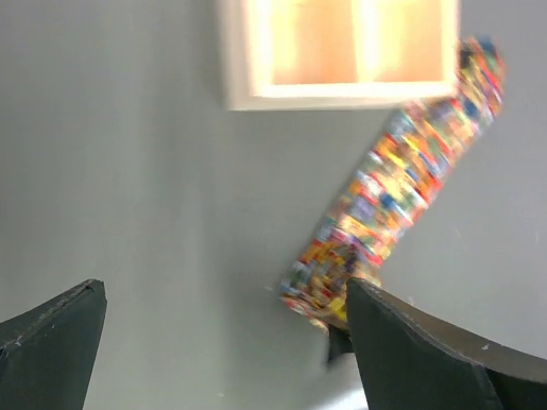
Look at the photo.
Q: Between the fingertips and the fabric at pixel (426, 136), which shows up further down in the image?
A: The fingertips.
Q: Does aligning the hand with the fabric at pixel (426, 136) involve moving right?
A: Yes.
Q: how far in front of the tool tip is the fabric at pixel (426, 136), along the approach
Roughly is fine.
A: About 22 centimeters.
